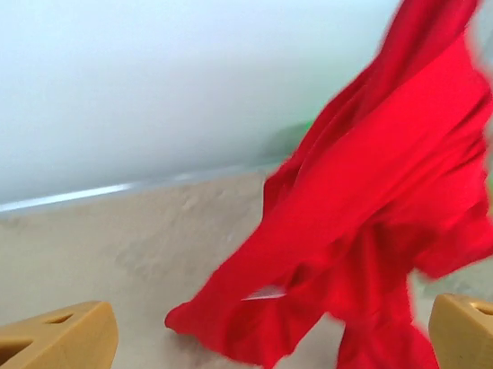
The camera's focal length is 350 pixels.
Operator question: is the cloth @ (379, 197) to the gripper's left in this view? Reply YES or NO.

NO.

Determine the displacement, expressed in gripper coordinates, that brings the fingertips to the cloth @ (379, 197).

Right by 70 mm; down by 34 mm; forward by 129 mm.

